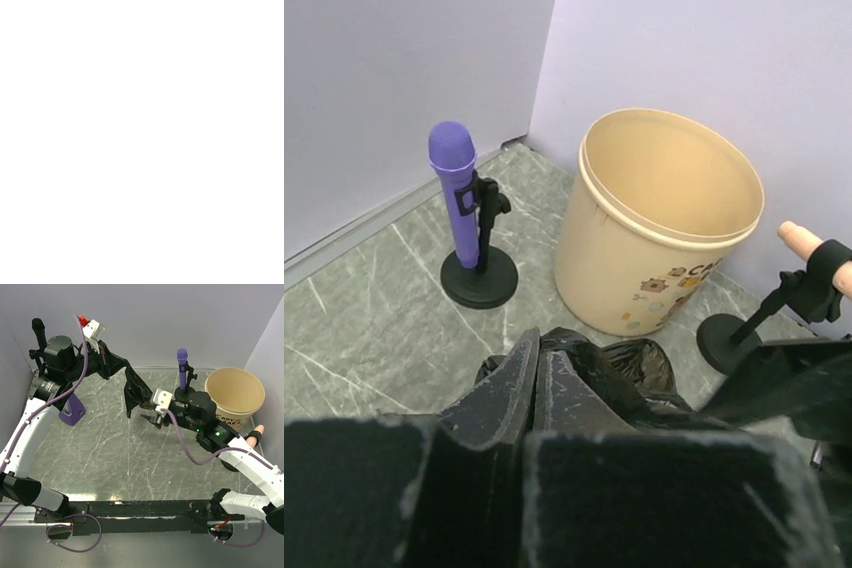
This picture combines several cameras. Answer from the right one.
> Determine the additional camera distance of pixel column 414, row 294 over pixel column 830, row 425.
16.0in
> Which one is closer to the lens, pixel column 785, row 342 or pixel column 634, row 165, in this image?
pixel column 785, row 342
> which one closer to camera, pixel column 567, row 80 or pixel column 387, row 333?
pixel column 387, row 333
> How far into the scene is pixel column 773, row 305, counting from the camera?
24.9in
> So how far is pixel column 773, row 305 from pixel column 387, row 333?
20.5in
